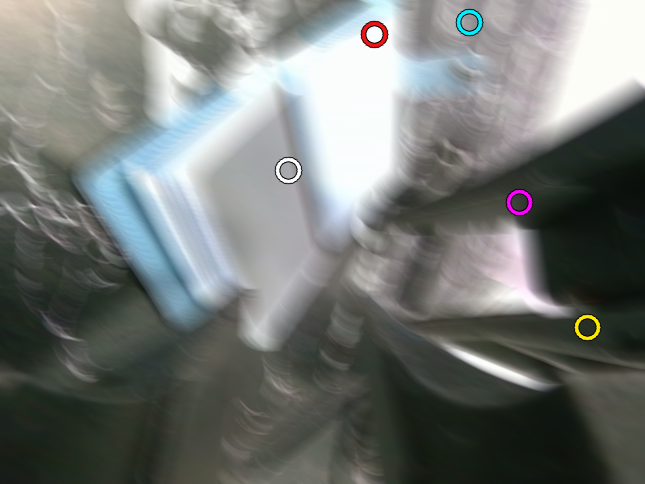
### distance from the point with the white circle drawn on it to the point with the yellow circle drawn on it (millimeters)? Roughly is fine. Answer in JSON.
{"value_mm": 117}

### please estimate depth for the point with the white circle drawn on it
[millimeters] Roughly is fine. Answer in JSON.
{"value_mm": 171}

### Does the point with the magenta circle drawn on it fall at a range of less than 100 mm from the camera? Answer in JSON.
{"value": false}

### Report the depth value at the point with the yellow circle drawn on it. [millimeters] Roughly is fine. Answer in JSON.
{"value_mm": 146}

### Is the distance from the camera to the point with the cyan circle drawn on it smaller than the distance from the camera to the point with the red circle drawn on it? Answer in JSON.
{"value": false}

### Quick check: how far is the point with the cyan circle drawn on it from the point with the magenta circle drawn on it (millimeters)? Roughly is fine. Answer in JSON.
{"value_mm": 173}

